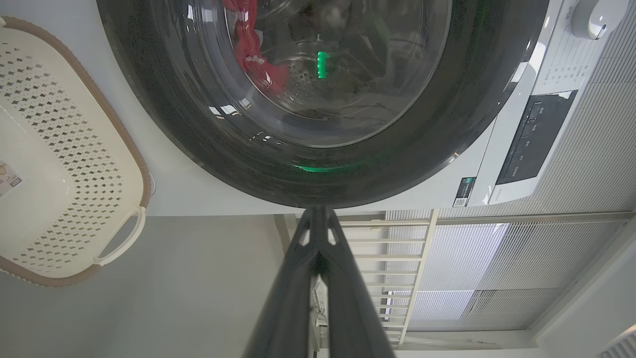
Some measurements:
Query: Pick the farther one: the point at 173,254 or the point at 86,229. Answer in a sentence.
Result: The point at 173,254 is further away.
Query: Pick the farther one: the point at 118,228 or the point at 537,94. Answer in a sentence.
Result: The point at 118,228 is further away.
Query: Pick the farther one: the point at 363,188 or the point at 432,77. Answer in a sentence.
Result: The point at 363,188 is further away.
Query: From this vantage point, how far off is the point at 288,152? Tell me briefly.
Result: 354 mm from the camera.
